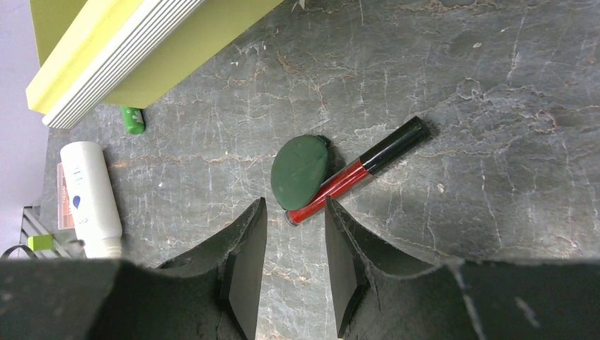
does the gripper's pointing line pass within 1.7 centimetres of the dark green disc
Answer yes or no. No.
Distance from the jaw tips to the dark green disc along the approach axis? 4.5 centimetres.
